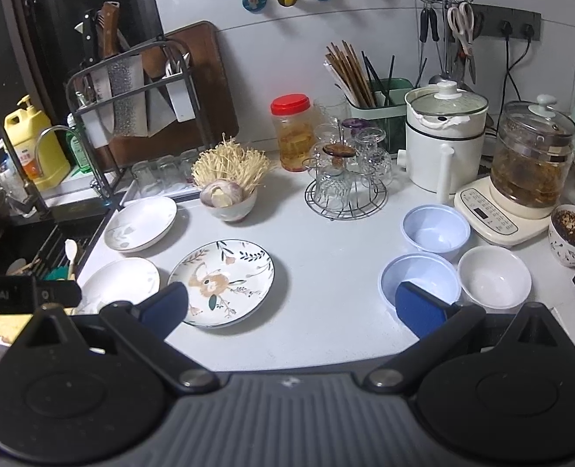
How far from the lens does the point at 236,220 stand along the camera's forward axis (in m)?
0.648

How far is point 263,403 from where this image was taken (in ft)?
0.169

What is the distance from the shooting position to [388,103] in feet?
2.220

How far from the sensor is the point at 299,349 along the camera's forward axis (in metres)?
0.429

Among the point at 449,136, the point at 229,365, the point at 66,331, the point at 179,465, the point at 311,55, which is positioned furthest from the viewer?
the point at 311,55

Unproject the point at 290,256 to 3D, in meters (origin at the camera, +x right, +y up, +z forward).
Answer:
(0.006, -0.040, 0.565)

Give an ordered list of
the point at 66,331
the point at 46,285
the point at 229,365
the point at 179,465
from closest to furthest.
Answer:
the point at 179,465, the point at 66,331, the point at 46,285, the point at 229,365

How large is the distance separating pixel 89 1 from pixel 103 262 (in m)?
0.782

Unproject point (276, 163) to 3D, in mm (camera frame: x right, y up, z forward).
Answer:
(-28, 179, 816)

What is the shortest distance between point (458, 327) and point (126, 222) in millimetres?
768

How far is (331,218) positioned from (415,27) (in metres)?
0.523

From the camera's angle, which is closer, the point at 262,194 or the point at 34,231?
the point at 262,194

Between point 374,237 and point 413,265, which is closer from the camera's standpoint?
point 413,265

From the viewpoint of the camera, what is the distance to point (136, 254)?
63.6cm

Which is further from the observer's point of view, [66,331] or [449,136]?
[449,136]

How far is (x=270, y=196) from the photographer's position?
0.716 metres

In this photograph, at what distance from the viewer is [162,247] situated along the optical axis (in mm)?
640

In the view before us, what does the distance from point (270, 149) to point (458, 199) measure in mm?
510

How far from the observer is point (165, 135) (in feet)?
2.393

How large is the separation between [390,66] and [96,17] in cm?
69.7

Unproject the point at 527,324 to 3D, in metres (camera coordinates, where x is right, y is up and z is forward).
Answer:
(0.066, -0.027, 0.069)

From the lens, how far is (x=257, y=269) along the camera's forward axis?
540 mm

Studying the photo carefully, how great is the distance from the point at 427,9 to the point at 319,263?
60.8 cm
